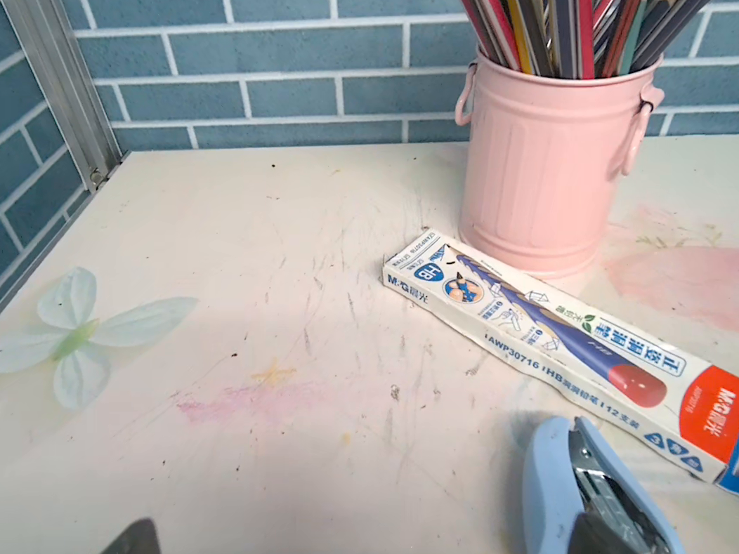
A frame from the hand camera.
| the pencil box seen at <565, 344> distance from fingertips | 0.18 metres |
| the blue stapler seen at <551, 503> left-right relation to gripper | right |
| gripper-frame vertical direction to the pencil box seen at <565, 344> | down |
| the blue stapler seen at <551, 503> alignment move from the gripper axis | right by 0.07 metres, down by 0.07 metres |
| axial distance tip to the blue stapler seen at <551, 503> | 0.06 metres |
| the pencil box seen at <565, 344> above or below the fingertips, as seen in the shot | above |
